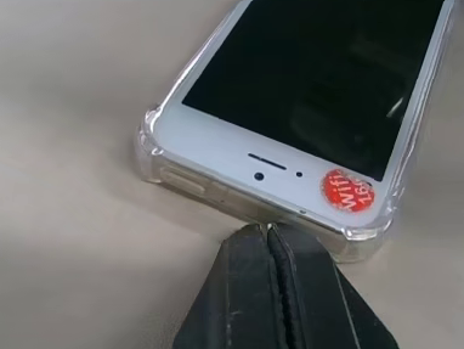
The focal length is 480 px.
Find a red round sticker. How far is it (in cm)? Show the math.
Location: (348, 190)
Edge pixels: (322, 181), (371, 205)
Span in pixels = sqrt((371 - 322)^2 + (205 - 181)^2) = 55 px
Real span: about 1.2 cm
Depth = focal length * real span / span in pixels = 480 * 1.2 / 55 = 10.5 cm
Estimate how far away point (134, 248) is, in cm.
10.3
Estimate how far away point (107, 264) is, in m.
0.099
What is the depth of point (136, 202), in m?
0.109
